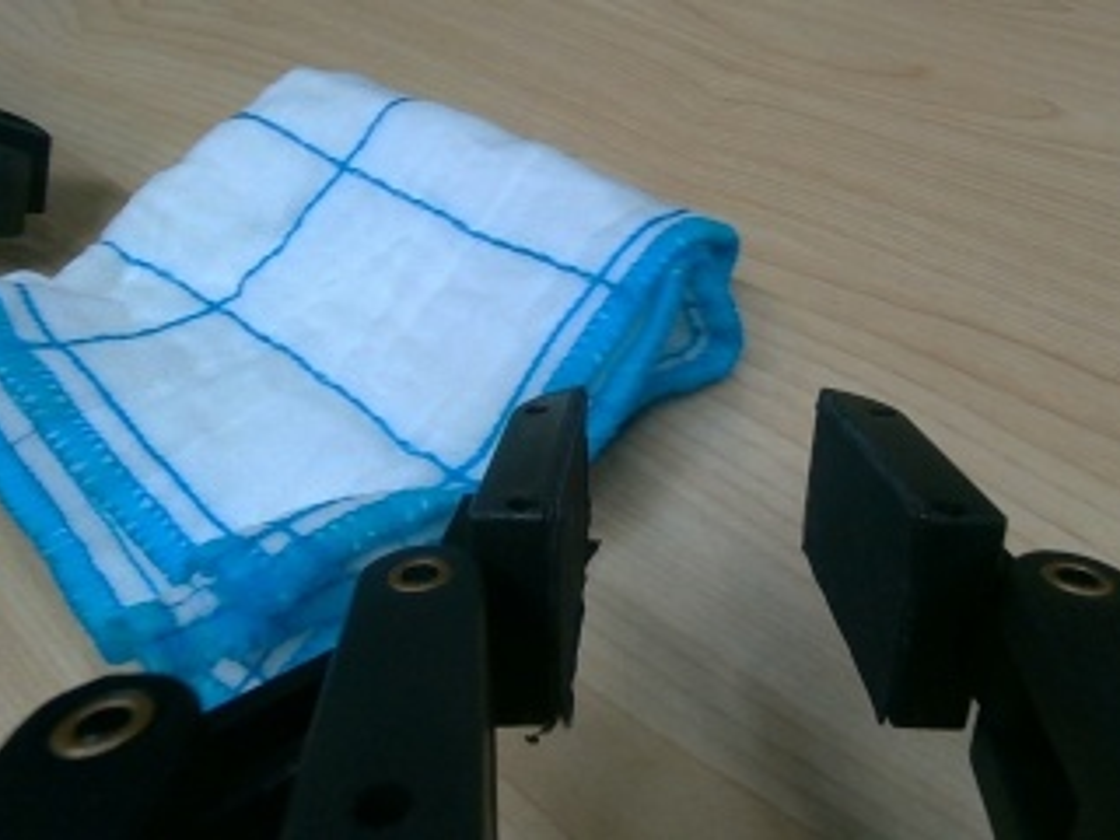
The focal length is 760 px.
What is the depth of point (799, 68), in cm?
24.7
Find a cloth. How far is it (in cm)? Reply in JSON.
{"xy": [288, 316], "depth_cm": 16.2}
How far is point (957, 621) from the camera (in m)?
0.074
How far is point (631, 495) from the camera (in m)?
0.155
